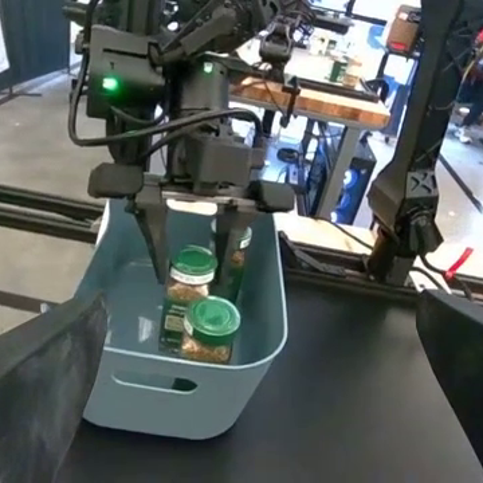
Q1. Vertical misalignment, gripper frame, to the blue bin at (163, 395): how much and which way, in inches?
A1. down: 6.5 inches

Q2. Could you tell me how far to the left or right the green-lidded jar at (211, 326) is from the fingers, in inches?
A2. left: 1.1 inches

Q3. If the gripper moves 19 inches in the direction it points, is it still short of the green-lidded jar at (211, 326), or not?
A3. no

